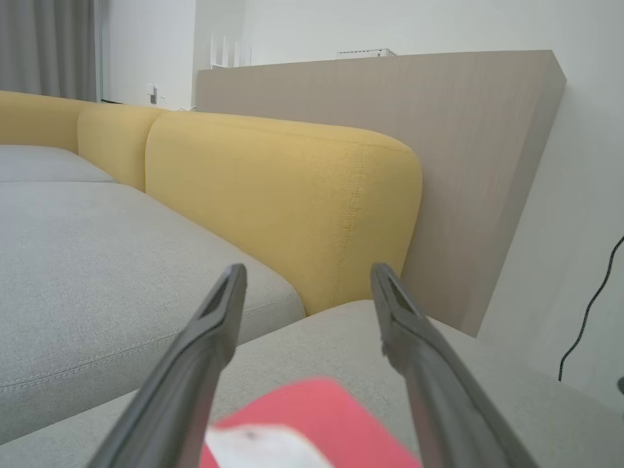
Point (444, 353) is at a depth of 70 mm.
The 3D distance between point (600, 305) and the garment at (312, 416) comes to 925 mm.
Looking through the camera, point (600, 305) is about 822 mm away.
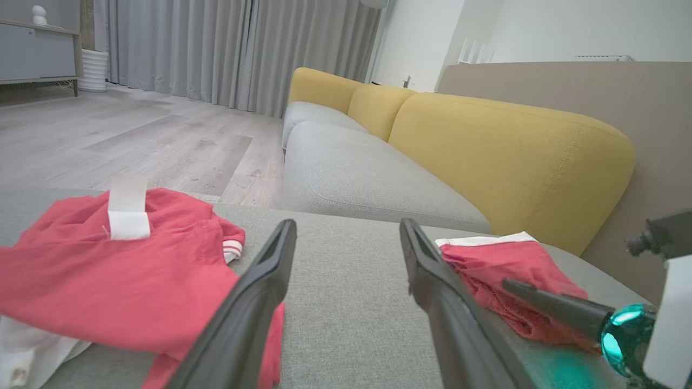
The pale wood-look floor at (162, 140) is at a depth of 1612 mm.
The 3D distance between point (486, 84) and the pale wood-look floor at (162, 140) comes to 1911 mm.
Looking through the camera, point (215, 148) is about 1721 mm away.
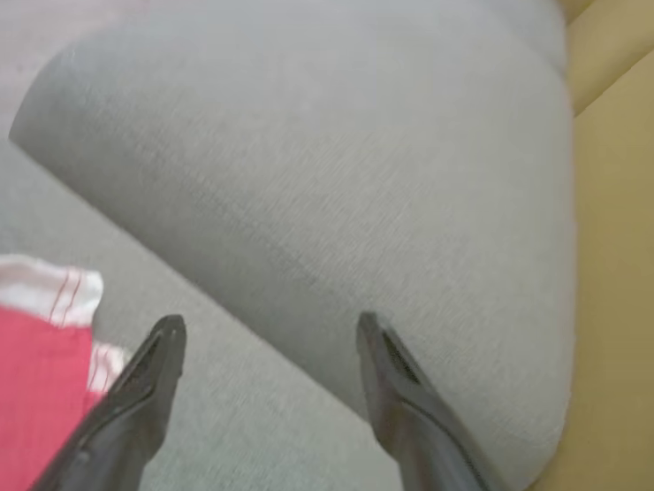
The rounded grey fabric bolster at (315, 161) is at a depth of 411 mm.
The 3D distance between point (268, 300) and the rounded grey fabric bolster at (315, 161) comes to 141 mm.
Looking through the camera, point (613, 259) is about 596 mm away.
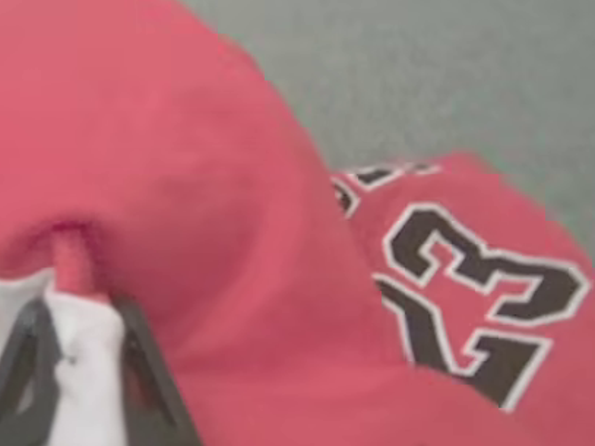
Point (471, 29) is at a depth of 278 mm.
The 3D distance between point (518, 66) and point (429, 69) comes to 28 mm.
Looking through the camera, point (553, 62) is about 270 mm away.
